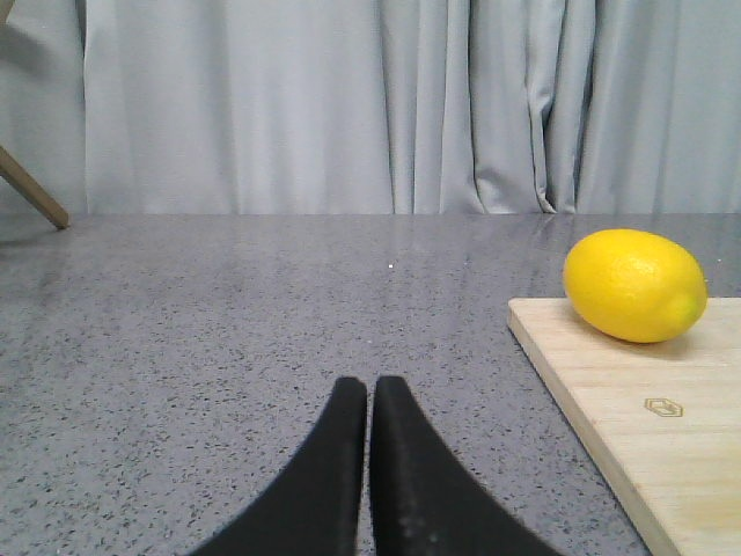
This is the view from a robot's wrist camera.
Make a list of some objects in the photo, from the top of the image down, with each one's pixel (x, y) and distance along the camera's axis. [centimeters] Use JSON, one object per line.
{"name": "gray curtain", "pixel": [120, 105], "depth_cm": 65.7}
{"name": "yellow lemon", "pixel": [635, 285], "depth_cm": 31.2}
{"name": "wooden cutting board", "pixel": [661, 423], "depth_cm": 26.3}

